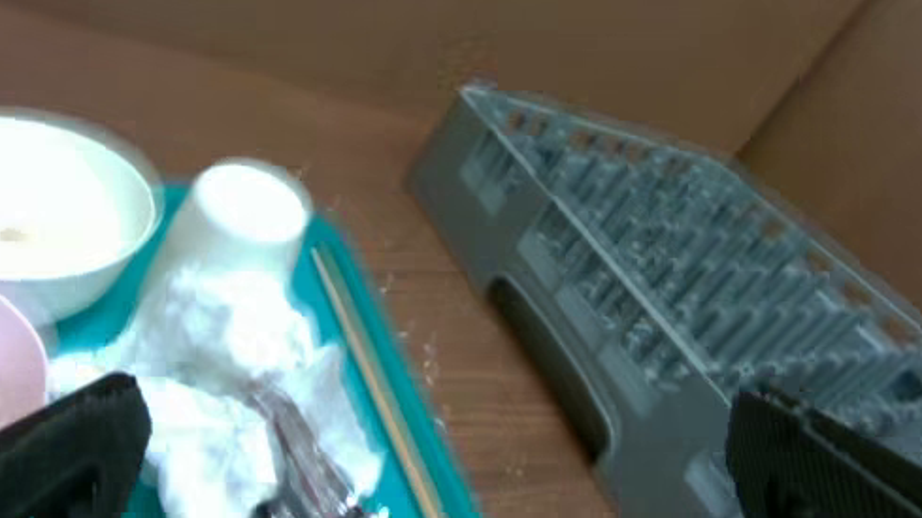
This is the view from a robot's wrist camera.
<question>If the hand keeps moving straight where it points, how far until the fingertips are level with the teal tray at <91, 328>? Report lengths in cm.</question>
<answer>16.5 cm</answer>
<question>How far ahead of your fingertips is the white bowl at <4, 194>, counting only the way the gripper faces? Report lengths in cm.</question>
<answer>20.9 cm</answer>
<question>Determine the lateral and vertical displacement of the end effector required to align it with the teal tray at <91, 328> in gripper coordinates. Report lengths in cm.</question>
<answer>left: 16.9 cm, down: 11.9 cm</answer>
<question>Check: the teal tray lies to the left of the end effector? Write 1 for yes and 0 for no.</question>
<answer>1</answer>
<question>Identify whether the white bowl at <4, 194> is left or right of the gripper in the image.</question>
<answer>left</answer>
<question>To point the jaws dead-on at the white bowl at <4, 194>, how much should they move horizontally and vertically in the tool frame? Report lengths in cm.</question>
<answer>left: 22.4 cm, down: 6.8 cm</answer>
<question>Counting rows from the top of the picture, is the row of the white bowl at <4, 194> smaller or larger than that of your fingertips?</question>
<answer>smaller</answer>
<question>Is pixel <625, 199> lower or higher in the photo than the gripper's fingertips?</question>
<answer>higher</answer>
